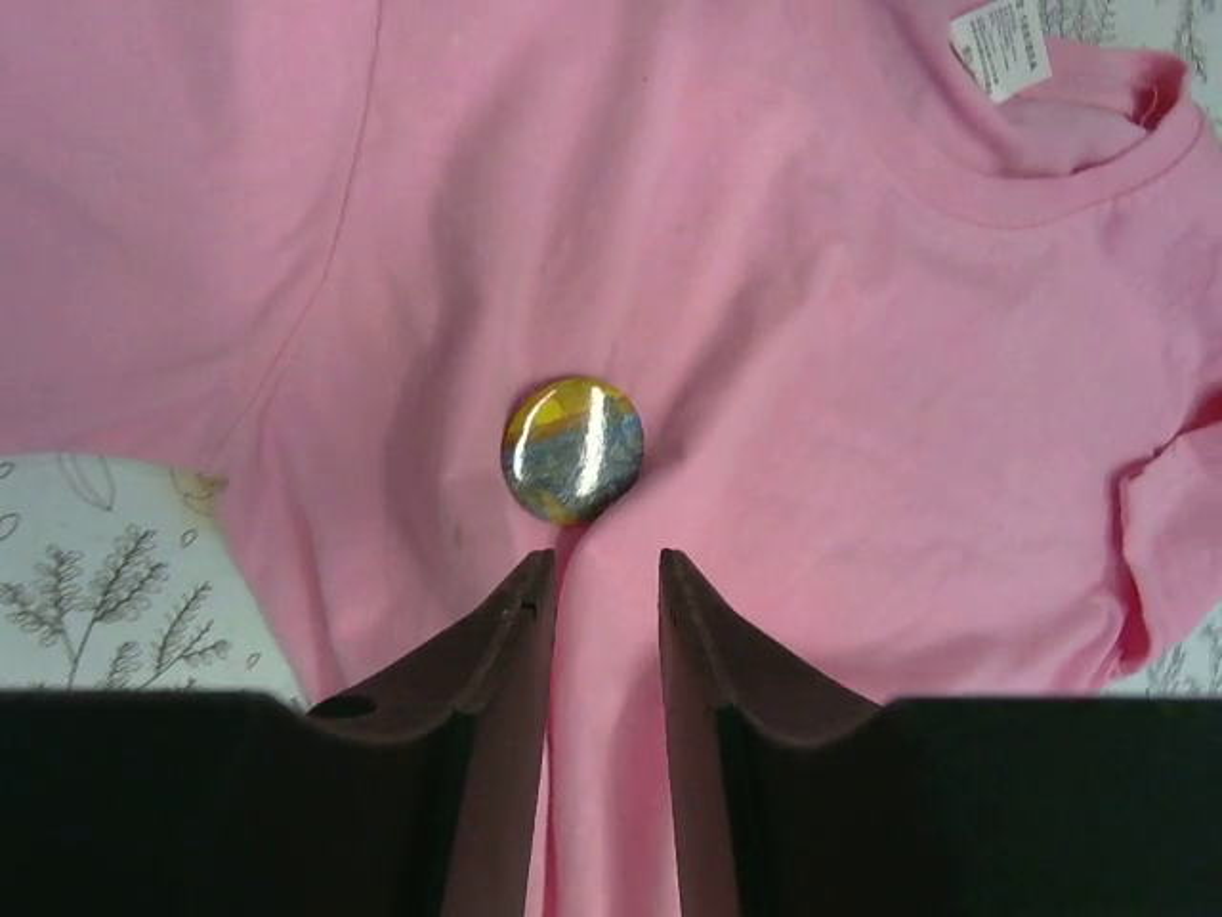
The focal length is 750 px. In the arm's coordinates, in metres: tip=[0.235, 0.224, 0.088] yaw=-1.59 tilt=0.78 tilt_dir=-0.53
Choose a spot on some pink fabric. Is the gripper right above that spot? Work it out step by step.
Pink fabric: at (905, 316)
Spot straight below the gripper: (498, 488)
Offset right in the image ≈ 0.149 m
Offset up in the image ≈ 0.048 m
Image right, in the arm's axes = (cos(yaw), sin(yaw)) = (cos(-1.59), sin(-1.59)) = (-0.019, -1.000)
Image up, in the arm's axes = (-sin(yaw), cos(yaw)) = (1.000, -0.019)
Move = offset right × image right + offset up × image up = 0.149 × (-0.019, -1.000) + 0.048 × (1.000, -0.019) = (0.045, -0.150) m
Goal = tip + move = (0.235, 0.224) + (0.045, -0.150) = (0.280, 0.074) m
Distance to move = √(0.045² + (-0.150)²) = 0.157 m
Lined up (within 0.02 m)? 0.157 ≥ 0.02, so no
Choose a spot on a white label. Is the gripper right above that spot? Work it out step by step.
White label: at (999, 42)
Spot straight below the gripper: (498, 488)
Offset right in the image ≈ 0.178 m
Offset up in the image ≈ 0.139 m
Image right, in the arm's axes = (cos(yaw), sin(yaw)) = (cos(-1.59), sin(-1.59)) = (-0.019, -1.000)
Image up, in the arm's axes = (-sin(yaw), cos(yaw)) = (1.000, -0.019)
Move = offset right × image right + offset up × image up = 0.178 × (-0.019, -1.000) + 0.139 × (1.000, -0.019) = (0.136, -0.181) m
Goal = tip + move = (0.235, 0.224) + (0.136, -0.181) = (0.371, 0.043) m
Distance to move = √(0.136² + (-0.181)²) = 0.226 m
Lined up (within 0.02 m)? 0.226 ≥ 0.02, so no
